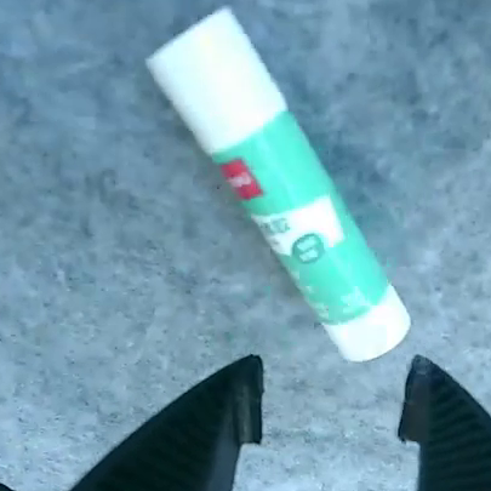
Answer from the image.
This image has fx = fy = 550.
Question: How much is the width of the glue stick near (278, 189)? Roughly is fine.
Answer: 2 centimeters

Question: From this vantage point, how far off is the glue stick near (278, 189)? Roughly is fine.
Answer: 12 centimeters

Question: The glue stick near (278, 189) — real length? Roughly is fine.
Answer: 8 centimeters

